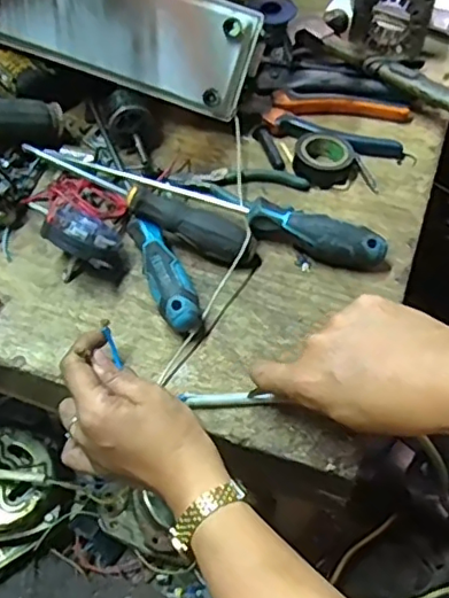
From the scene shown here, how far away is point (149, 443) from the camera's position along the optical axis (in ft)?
1.328

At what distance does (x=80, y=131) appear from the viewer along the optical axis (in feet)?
2.031

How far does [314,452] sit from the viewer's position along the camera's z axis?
43.2 cm

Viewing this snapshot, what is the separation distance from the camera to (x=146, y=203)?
1.649 feet

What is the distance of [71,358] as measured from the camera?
0.423m

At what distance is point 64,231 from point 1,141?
0.135 metres

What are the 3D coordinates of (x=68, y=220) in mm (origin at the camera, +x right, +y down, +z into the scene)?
(-121, -60, 492)

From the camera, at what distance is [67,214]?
19.59 inches

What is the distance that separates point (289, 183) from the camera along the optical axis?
571mm

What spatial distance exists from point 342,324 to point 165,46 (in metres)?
0.326

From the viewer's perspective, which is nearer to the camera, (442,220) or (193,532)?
(193,532)

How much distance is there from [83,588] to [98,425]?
36.0 centimetres

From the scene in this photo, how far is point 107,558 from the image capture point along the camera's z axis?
685mm

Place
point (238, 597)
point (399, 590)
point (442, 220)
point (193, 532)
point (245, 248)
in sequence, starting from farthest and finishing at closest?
point (442, 220)
point (399, 590)
point (245, 248)
point (193, 532)
point (238, 597)

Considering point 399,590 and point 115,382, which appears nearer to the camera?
point 115,382

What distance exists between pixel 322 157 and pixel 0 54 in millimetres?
316

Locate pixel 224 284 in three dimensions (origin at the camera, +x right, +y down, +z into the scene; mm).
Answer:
(0, -12, 512)

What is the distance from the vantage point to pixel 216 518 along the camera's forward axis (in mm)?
373

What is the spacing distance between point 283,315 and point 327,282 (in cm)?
4.9

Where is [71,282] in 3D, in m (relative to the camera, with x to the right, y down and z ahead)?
(-0.124, -0.013, 0.517)

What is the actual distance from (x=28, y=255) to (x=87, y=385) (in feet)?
0.550

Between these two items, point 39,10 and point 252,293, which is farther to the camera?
point 39,10

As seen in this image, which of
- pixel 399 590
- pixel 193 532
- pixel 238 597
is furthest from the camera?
pixel 399 590
